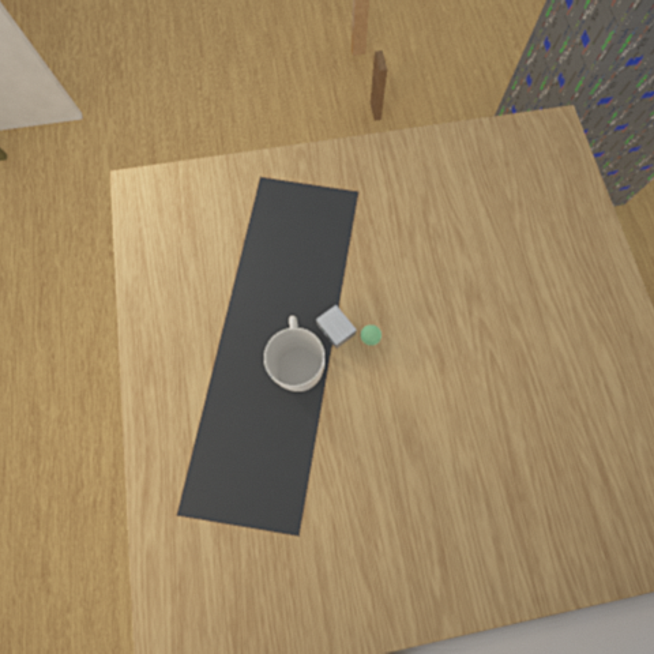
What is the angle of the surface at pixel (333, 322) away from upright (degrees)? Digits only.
90
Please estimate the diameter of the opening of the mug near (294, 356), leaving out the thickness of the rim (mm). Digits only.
96
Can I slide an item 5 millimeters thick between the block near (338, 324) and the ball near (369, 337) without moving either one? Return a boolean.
True
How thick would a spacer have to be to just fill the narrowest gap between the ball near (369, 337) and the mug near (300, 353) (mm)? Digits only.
86
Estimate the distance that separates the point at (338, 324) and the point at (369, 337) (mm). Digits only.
63
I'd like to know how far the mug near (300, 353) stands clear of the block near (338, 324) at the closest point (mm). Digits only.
35
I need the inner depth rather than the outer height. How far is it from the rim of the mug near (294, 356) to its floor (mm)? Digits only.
106
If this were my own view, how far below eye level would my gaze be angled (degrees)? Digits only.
73
